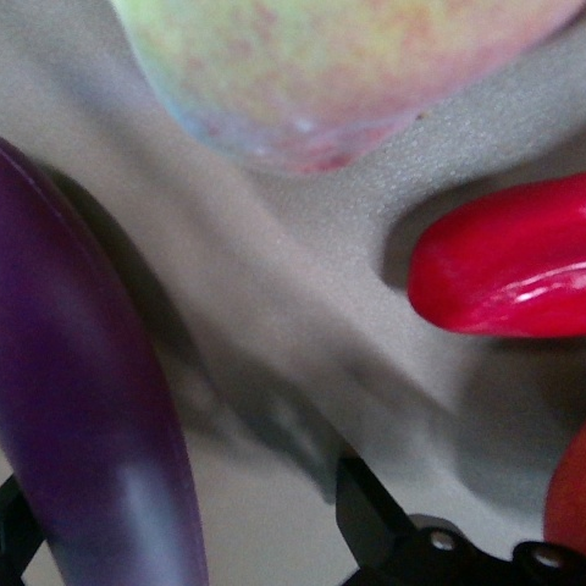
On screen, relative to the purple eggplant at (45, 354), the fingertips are lower.
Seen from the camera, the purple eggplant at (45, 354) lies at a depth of 0.099 meters.
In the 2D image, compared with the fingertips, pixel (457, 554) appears lower.
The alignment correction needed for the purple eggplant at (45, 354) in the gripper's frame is 0.029 meters to the left and 0.056 meters up.
